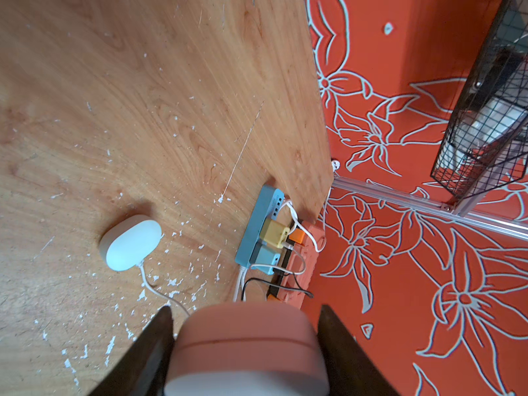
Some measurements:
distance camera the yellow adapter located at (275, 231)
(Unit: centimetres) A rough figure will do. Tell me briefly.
The yellow adapter located at (275, 231) has a depth from the camera of 41 centimetres.
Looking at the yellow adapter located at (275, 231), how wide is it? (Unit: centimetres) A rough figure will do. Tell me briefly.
The true width of the yellow adapter located at (275, 231) is 5 centimetres.
